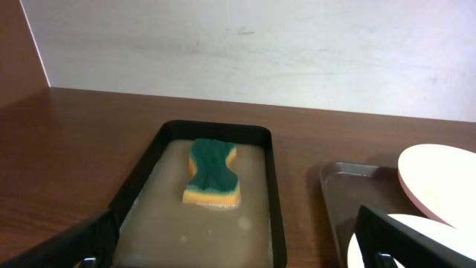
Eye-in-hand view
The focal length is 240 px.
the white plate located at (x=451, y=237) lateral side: right
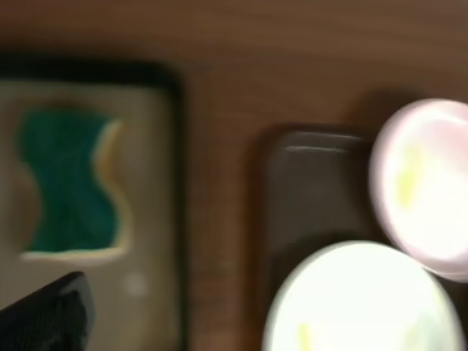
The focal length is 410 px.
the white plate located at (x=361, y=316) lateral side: right
